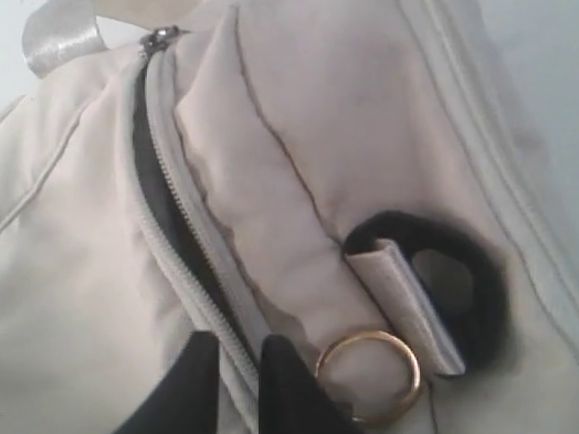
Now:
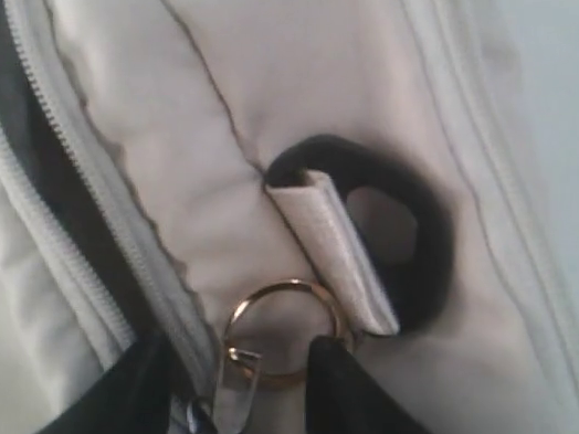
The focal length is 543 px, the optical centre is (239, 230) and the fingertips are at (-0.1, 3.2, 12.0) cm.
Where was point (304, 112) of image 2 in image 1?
[372, 194]
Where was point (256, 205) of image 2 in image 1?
[337, 270]
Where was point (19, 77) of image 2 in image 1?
[160, 181]
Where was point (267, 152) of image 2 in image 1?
[344, 227]
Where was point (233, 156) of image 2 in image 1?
[317, 232]
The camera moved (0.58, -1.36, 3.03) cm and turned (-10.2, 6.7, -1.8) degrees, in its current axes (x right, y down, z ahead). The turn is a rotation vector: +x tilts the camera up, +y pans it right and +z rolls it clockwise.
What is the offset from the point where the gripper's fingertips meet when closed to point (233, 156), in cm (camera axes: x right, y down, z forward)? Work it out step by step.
In image 1: (317, 232)
Lens distortion: small
Without the rotation = (317, 232) rotated by (10.2, -6.7, 1.8) degrees = (255, 136)
Parallax in x = 255 − 233 = 22 px
Pixels from centre = 255 − 239 = 16 px
Depth = (focal length × move right − pixels from centre × move ahead) ÷ parallax = (543 × 0.58 − 16 × 3.03) ÷ 22 = (314.94 − 48.48) ÷ 22 = 266.46 ÷ 22 = 12.1 cm
Right of the camera = (x − centre x) × depth ÷ focal length = (233 − 239) × 12.1 ÷ 543 = -0.1 cm
Down from the camera = (y − centre y) × depth ÷ focal length = (156 − 230) × 12.1 ÷ 543 = -1.6 cm
Offset = (right, down, depth) − fingertips = (-0.1, -1.6, 12.1) − (-0.1, 3.2, 12.0) = (0.0, -4.8, 0.1) cm
If I closed now, would that point be between the fingertips? no
